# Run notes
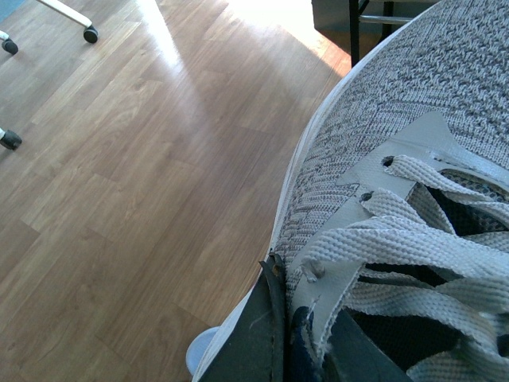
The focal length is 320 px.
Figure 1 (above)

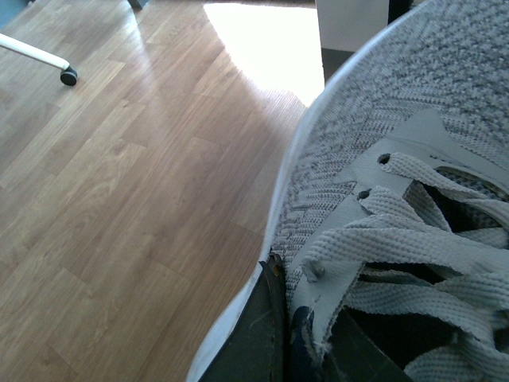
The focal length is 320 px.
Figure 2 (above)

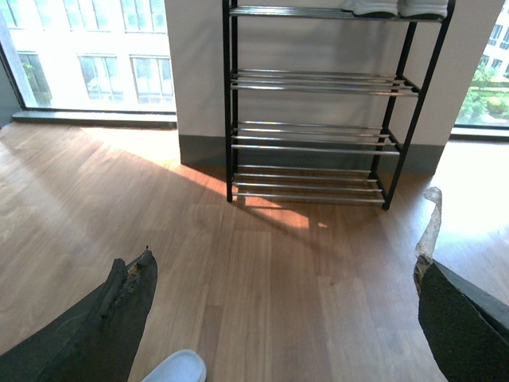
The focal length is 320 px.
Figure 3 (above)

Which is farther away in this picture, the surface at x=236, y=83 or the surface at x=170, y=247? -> surface at x=236, y=83
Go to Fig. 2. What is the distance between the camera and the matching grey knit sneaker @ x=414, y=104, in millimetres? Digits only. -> 106
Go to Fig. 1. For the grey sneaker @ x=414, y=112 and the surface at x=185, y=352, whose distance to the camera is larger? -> surface at x=185, y=352
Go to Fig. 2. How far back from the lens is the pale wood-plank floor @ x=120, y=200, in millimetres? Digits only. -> 759
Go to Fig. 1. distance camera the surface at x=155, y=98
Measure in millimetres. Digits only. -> 948
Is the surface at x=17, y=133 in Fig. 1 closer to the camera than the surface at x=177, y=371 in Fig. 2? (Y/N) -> N.
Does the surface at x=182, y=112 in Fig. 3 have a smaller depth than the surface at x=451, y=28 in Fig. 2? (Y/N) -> N.
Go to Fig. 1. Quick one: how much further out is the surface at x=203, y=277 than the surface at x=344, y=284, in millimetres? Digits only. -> 543
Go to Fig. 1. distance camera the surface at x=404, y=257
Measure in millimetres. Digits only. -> 68
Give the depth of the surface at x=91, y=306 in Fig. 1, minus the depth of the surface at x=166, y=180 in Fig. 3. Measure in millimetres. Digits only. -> -441
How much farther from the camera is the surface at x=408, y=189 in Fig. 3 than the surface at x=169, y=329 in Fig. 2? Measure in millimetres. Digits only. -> 501
